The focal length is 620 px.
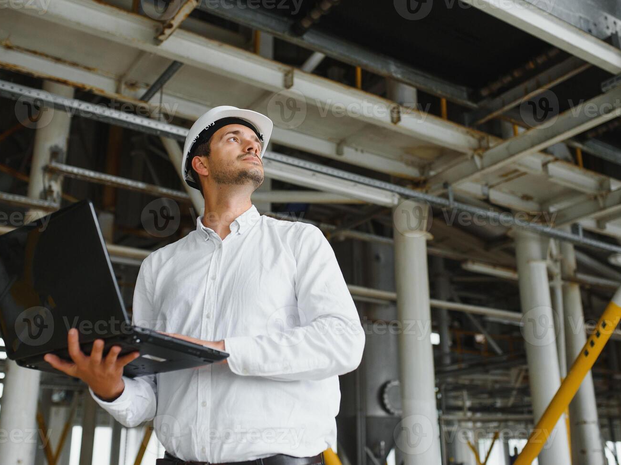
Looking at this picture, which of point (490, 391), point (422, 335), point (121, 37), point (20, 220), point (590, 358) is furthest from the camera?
point (490, 391)

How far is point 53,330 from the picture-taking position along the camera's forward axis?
1.63 m

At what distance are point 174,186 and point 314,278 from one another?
9.46m

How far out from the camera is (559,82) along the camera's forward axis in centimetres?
536

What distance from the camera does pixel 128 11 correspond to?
4354 millimetres

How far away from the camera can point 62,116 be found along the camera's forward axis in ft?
20.1

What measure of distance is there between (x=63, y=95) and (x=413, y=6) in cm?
344

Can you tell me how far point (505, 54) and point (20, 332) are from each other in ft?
15.4

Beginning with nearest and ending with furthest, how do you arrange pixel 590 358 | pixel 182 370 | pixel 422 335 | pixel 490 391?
pixel 182 370
pixel 590 358
pixel 422 335
pixel 490 391

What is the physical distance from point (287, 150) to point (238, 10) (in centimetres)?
451

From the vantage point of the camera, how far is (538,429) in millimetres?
5130

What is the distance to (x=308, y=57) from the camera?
7.51m

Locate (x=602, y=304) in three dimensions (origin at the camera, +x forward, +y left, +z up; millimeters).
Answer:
(16469, -7776, -1928)

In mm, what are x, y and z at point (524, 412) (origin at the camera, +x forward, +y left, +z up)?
(20122, -6940, -5837)

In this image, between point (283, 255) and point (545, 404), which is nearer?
point (283, 255)

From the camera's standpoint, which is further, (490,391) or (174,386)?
(490,391)

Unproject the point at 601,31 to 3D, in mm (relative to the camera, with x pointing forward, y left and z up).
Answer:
(4478, -2104, 1459)

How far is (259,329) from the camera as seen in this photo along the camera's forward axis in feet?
5.90

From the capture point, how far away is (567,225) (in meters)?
7.24

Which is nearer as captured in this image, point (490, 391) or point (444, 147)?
point (444, 147)

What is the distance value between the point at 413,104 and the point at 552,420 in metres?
3.04

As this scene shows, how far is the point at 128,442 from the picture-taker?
22.9 metres

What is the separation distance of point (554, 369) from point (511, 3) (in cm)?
431
